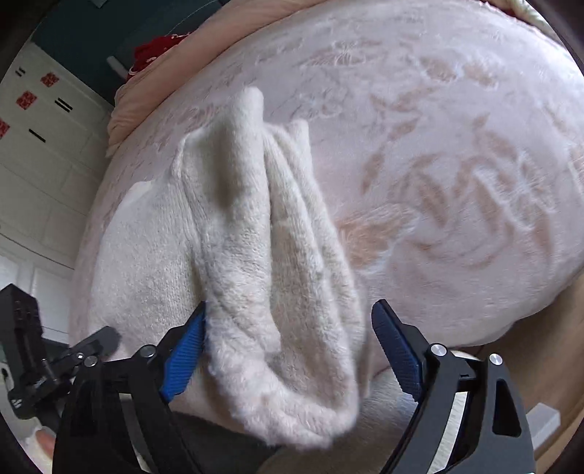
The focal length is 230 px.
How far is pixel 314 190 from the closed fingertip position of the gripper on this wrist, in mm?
74

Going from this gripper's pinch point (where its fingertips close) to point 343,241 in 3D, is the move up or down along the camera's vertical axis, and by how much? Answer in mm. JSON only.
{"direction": "up", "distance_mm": 38}

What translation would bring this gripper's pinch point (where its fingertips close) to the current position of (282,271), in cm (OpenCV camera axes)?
(-0.7, -2.2, -0.6)

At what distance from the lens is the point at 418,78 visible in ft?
0.531

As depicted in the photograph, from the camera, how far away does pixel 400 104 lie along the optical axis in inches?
6.34

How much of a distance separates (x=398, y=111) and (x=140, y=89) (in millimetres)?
1125

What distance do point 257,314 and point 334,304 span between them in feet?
0.133

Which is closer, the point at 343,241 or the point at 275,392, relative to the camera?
the point at 275,392

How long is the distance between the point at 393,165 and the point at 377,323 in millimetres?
111

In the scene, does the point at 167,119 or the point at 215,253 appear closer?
the point at 215,253

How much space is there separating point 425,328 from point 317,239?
0.083 metres

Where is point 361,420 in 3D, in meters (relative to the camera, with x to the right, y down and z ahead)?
(0.038, 0.098, 0.092)

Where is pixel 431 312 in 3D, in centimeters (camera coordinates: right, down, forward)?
(7.9, 3.9, 10.6)

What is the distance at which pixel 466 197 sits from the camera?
0.372 ft

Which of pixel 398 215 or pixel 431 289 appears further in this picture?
pixel 398 215

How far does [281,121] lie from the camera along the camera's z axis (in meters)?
0.222

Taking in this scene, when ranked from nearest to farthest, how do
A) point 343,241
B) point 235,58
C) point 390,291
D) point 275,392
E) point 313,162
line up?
point 275,392
point 390,291
point 343,241
point 313,162
point 235,58

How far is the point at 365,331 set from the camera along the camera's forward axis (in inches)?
4.51

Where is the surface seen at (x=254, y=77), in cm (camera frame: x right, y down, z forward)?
(-7.0, -30.7, 32.3)

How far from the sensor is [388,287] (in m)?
0.122

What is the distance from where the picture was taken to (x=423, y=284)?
0.372 feet

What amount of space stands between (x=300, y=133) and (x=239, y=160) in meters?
0.082

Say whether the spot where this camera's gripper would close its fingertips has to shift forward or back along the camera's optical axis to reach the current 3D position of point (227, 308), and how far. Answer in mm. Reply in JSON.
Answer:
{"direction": "back", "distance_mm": 27}

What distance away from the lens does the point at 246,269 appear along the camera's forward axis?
109 mm

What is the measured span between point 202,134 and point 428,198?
0.176 metres

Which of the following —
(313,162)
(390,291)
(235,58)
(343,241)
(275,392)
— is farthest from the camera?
(235,58)

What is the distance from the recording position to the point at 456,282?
0.341 feet
